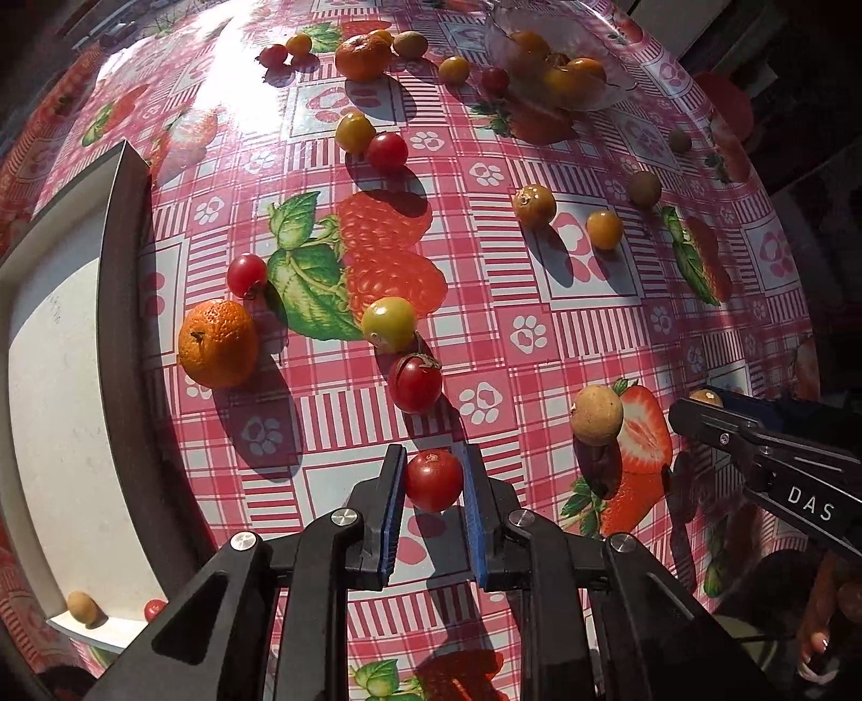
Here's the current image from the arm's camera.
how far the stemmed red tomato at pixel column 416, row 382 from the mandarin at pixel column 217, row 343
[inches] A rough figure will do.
3 inches
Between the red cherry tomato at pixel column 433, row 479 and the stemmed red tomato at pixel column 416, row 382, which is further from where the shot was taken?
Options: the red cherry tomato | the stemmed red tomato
the stemmed red tomato
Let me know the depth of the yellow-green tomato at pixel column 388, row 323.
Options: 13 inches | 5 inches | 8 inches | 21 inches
5 inches
